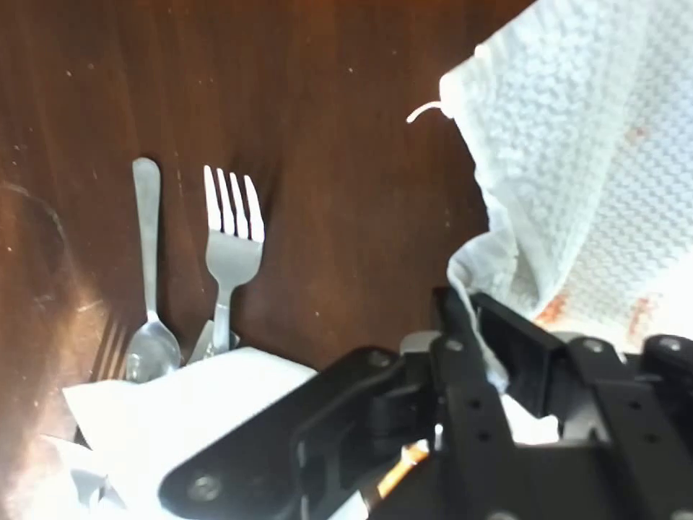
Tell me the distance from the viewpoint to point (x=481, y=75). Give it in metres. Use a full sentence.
The camera sees point (x=481, y=75) at a depth of 0.167 m.

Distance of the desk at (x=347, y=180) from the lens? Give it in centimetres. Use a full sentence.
From the lens, the desk at (x=347, y=180) is about 23.7 cm away.

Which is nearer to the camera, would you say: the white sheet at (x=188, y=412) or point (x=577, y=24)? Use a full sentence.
Weighing the white sheet at (x=188, y=412) against point (x=577, y=24) for camera distance, the nearer is point (x=577, y=24).

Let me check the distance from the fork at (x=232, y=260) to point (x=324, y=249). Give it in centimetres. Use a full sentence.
Going straight from the fork at (x=232, y=260) to point (x=324, y=249) covers 4.7 cm.

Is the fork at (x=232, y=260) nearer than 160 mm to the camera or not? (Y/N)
N.

